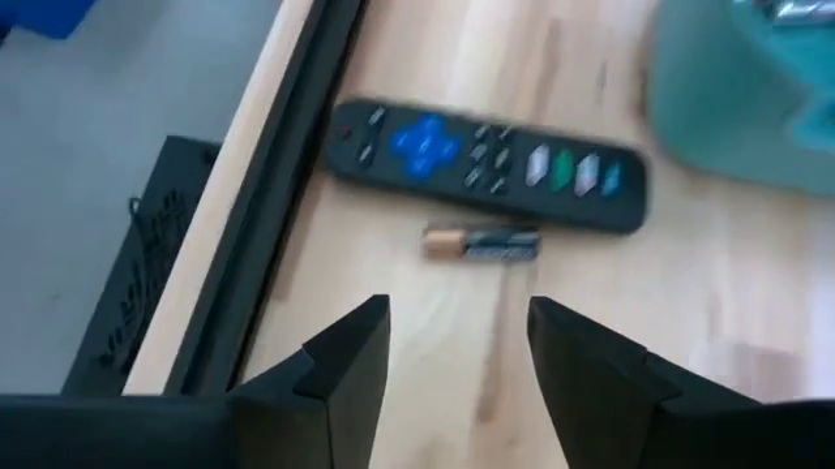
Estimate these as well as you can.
If a horizontal line swept down the image from its top edge, which would it touch first, the black remote at column 488, row 164 or the Duracell battery at column 502, row 242?
=> The black remote.
Suppose wrapping paper unrolled sideways across the frame reached the black frame rail at column 256, row 232 first and the Duracell battery at column 502, row 242 second. Which edge, left or right, did it start at?
=> Left.
Turn the picture upside down. Is the black frame rail at column 256, row 232 now to the left or right of the Duracell battery at column 502, row 242?
=> Right.
Scanning upward from the bottom edge of the image, which of the black remote at column 488, row 164 or the Duracell battery at column 502, row 242 do you hit last?
=> The black remote.
